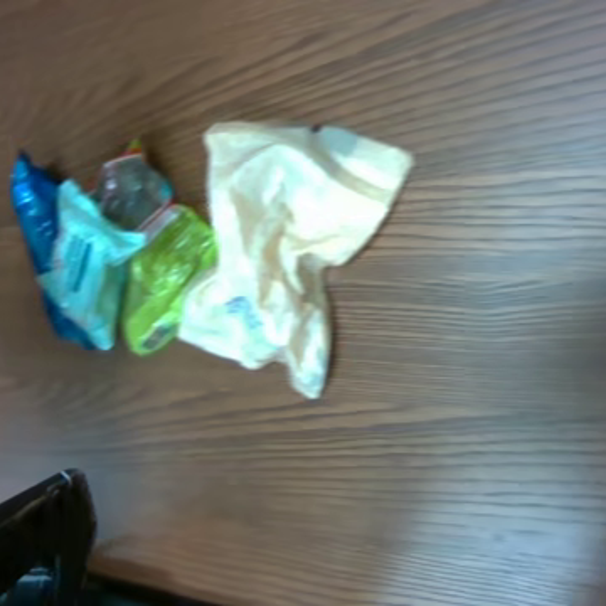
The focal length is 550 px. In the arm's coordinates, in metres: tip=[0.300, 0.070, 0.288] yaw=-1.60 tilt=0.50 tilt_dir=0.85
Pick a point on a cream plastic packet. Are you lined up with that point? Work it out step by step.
Cream plastic packet: pixel (302, 182)
Spot straight below the gripper: (528, 305)
Gap right in the picture ~ -0.157 m
Gap up in the picture ~ 0.084 m
Picture right, in the arm's axes = (cos(yaw), sin(yaw)) = (cos(-1.60), sin(-1.60)) = (-0.029, -1.000)
Picture up, in the arm's axes = (-sin(yaw), cos(yaw)) = (1.000, -0.029)
Move = gap right * picture right + gap up * picture up = -0.157 * (-0.029, -1.000) + 0.084 * (1.000, -0.029) = (0.089, 0.155) m
Target = tip + move = (0.300, 0.070) + (0.089, 0.155) = (0.389, 0.225) m
Distance to move = sqrt(0.089**2 + 0.155**2) = 0.179 m
Lined up (within 0.02 m)? 0.179 >= 0.02, so no
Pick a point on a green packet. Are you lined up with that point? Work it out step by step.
Green packet: pixel (179, 253)
Spot straight below the gripper: (528, 305)
Gap right in the picture ~ -0.277 m
Gap up in the picture ~ 0.032 m
Picture right, in the arm's axes = (cos(yaw), sin(yaw)) = (cos(-1.60), sin(-1.60)) = (-0.029, -1.000)
Picture up, in the arm's axes = (-sin(yaw), cos(yaw)) = (1.000, -0.029)
Move = gap right * picture right + gap up * picture up = -0.277 * (-0.029, -1.000) + 0.032 * (1.000, -0.029) = (0.040, 0.276) m
Target = tip + move = (0.300, 0.070) + (0.040, 0.276) = (0.340, 0.346) m
Distance to move = sqrt(0.040**2 + 0.276**2) = 0.279 m
Lined up (within 0.02 m)? 0.279 >= 0.02, so no
